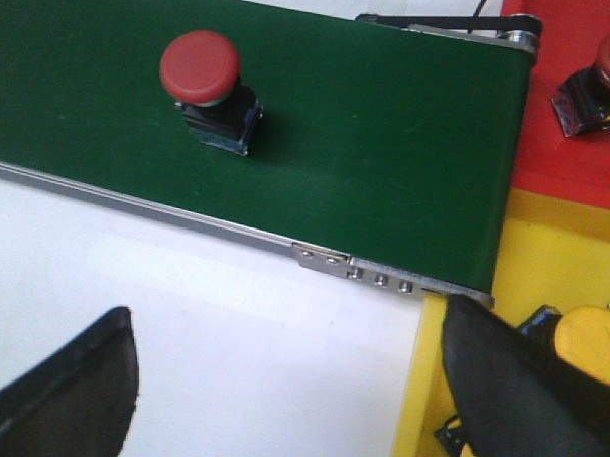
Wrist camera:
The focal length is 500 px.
As far as I can tell, the red tray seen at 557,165 is 35 cm from the camera.
The side offset from the fingertips to the red tray works out to 18 cm to the right.
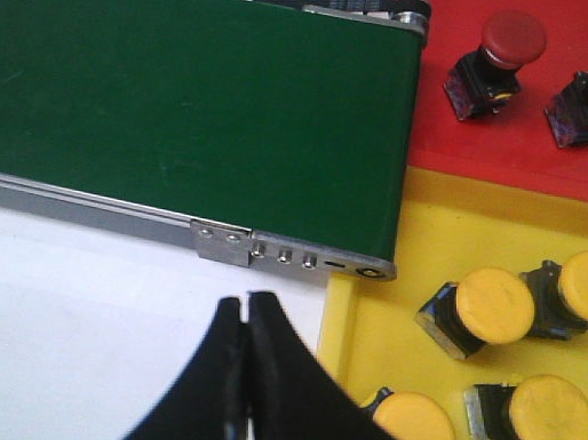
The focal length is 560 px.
As far as I can tell, the red button seen at 514,38 is 34 cm from the camera.
The side offset from the fingertips to the yellow button seen at 551,416 works out to 14 cm to the right.
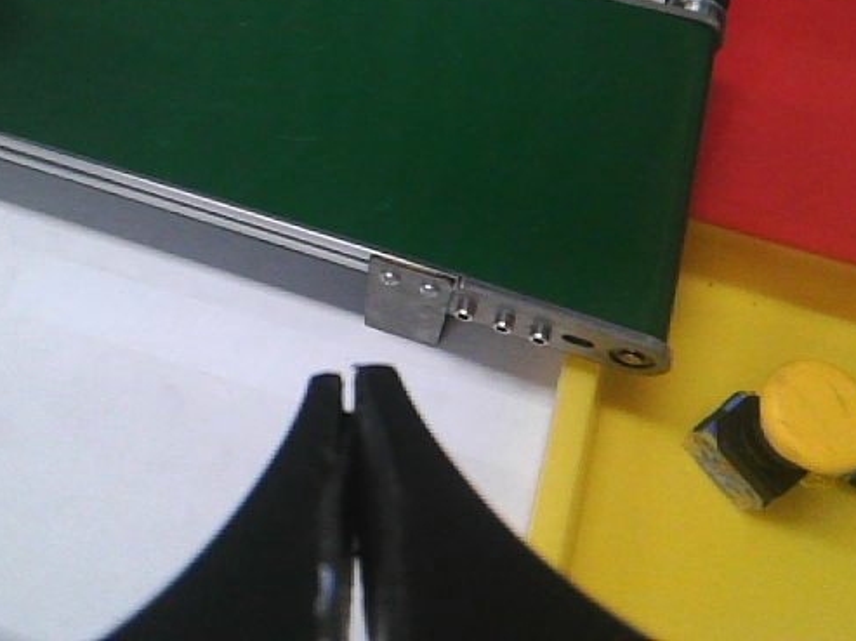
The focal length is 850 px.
As far as I can tell, the yellow button seen at 820,419 is 29 cm from the camera.
The side offset from the fingertips to the red tray seen at 804,145 works out to 22 cm to the right.
